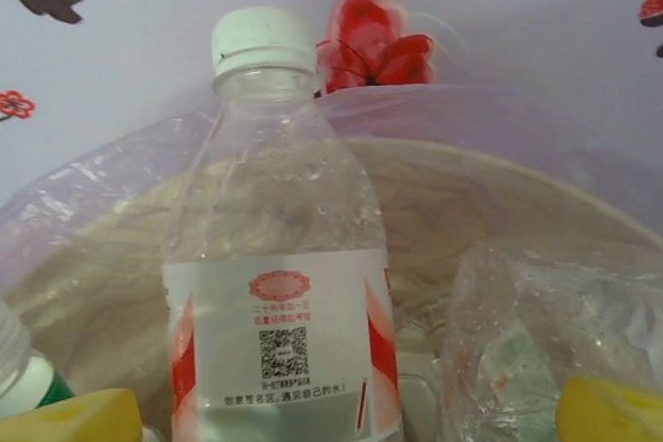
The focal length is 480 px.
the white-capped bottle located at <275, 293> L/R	left
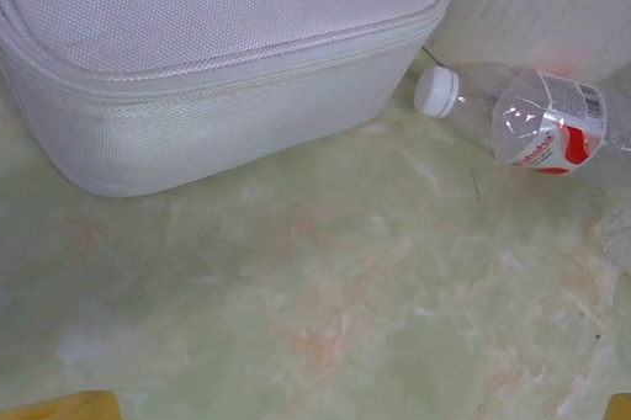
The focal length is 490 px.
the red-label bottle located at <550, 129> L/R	right
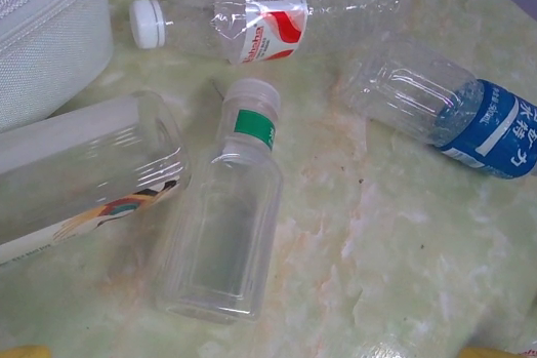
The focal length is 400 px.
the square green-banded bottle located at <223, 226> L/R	left
